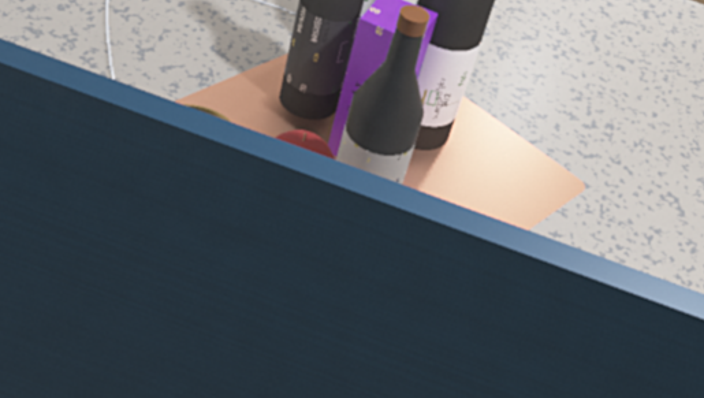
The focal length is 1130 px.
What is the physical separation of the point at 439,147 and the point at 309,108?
0.17 metres

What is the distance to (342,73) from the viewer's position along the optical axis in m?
1.40

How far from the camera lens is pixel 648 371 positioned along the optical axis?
647mm

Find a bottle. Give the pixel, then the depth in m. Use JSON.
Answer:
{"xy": [327, 17], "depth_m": 1.324}

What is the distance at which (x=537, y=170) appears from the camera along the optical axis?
1447 millimetres

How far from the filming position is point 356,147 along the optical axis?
1.17 meters

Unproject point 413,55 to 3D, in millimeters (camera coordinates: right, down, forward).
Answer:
(60, -141, 1110)

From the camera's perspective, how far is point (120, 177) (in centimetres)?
67.7

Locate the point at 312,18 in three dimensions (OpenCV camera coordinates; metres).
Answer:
(-0.047, -0.213, 1.332)

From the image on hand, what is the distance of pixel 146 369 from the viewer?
2.562 feet

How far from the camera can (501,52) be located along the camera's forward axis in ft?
5.36

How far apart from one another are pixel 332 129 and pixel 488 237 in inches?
29.52

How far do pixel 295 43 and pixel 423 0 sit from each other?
0.17m

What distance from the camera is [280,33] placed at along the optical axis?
61.13 inches
